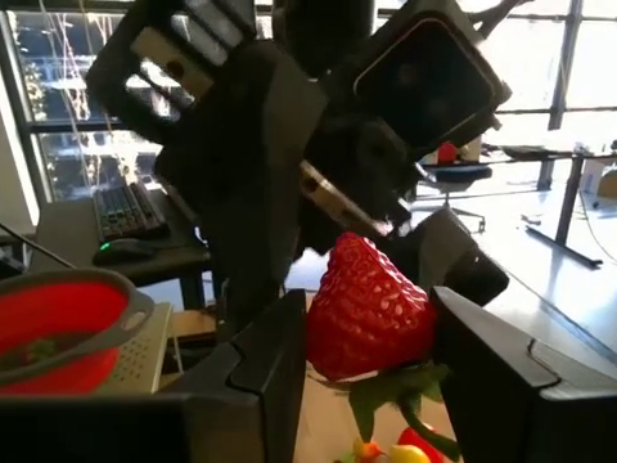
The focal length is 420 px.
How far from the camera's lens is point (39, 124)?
10.668 ft

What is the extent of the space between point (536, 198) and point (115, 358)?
168.21 inches

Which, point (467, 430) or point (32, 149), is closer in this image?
point (467, 430)

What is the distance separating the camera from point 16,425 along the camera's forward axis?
3.5 cm

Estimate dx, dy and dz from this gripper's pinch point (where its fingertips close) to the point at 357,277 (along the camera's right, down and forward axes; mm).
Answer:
(-6, -8, -16)

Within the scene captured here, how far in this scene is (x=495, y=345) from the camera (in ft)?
0.230

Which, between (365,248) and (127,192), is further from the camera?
(127,192)

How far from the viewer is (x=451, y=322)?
8.5 cm

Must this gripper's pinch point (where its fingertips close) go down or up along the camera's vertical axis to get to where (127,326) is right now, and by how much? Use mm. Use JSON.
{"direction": "down", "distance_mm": 70}

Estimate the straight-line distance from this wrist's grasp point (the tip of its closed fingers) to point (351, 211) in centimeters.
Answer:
6.2

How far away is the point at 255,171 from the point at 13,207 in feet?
12.067

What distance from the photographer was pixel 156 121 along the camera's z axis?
0.147 metres

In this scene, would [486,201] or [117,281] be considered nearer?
[117,281]

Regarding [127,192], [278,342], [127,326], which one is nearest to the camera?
[278,342]

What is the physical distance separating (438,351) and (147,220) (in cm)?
105.9

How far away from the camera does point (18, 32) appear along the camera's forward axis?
3.043 meters

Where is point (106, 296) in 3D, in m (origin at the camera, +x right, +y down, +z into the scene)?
(-0.233, 0.075, 0.493)

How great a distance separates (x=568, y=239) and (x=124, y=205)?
318.8 centimetres

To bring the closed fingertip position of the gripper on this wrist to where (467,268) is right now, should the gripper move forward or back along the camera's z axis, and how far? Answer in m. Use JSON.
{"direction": "forward", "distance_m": 0.070}

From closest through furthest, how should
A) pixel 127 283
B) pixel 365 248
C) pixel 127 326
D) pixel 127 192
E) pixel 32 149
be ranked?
pixel 365 248
pixel 127 326
pixel 127 283
pixel 127 192
pixel 32 149

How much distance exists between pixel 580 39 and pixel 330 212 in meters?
4.803

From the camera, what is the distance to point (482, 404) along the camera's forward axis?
0.237 feet

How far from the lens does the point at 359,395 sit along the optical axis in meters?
0.094

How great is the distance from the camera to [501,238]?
325.0cm

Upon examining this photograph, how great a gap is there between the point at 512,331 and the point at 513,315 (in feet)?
8.145

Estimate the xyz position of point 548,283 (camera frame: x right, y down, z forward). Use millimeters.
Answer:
(1536, 333, 2562)

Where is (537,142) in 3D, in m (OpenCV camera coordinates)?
(1.496, -0.582, 2.610)
